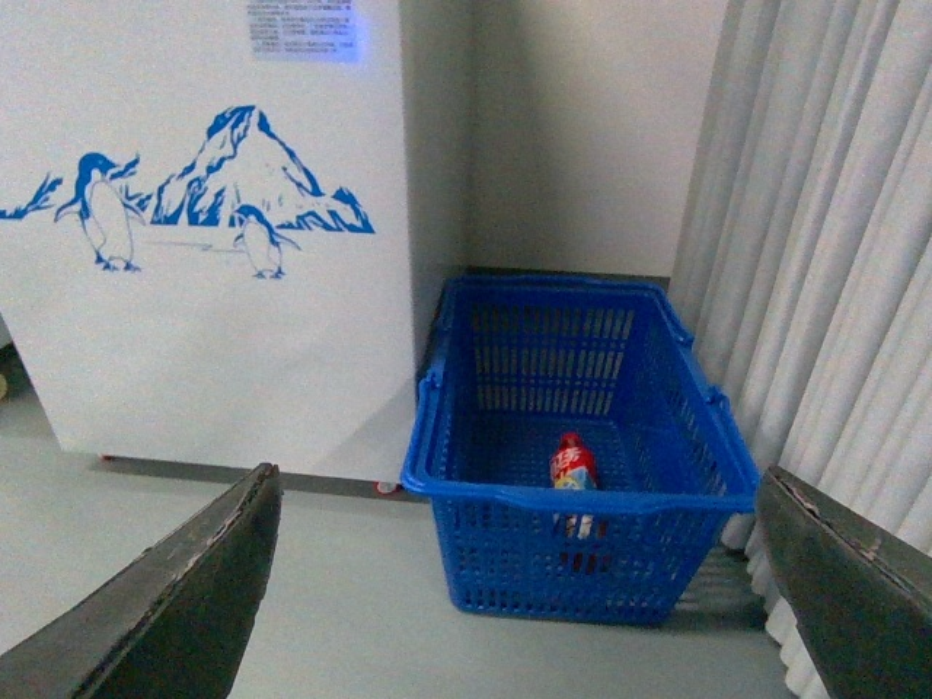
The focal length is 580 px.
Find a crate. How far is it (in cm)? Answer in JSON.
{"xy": [495, 559], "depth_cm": 64.0}
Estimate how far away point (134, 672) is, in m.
0.06
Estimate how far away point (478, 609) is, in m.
0.70
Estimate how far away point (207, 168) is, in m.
0.58
